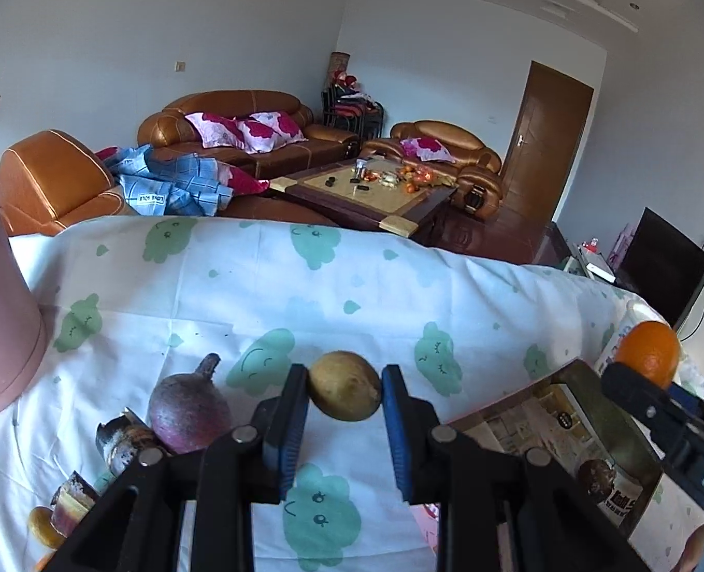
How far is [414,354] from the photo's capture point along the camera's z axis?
0.876ft

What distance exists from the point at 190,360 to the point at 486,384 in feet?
0.815

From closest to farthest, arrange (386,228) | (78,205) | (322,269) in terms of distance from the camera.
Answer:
(322,269) < (78,205) < (386,228)

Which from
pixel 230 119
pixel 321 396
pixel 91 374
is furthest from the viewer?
pixel 230 119

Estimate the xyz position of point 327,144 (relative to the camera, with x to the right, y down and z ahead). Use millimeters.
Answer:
(-232, -1389, 2885)

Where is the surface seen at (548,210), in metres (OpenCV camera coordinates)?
(2.666, -1.037, 3.626)

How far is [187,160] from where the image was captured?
122.5 centimetres

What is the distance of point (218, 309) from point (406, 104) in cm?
429.3

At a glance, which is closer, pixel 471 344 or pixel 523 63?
pixel 471 344

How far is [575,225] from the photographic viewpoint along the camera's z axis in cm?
300.8

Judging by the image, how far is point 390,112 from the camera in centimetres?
380.0

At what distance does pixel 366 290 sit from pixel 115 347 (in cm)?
22.0

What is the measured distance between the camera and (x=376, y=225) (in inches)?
53.35

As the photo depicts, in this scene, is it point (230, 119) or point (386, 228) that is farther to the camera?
point (230, 119)

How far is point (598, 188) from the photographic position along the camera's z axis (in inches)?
98.76

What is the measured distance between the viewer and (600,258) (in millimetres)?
1644

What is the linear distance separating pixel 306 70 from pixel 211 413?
4.239 meters

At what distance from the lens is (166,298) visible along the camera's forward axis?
23.0 centimetres

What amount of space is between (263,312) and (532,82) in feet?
14.572

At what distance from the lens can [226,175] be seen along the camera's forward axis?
1312mm

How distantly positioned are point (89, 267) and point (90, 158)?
979 millimetres

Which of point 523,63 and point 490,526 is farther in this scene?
point 523,63

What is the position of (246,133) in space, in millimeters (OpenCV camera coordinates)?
(-811, -1186, 2164)
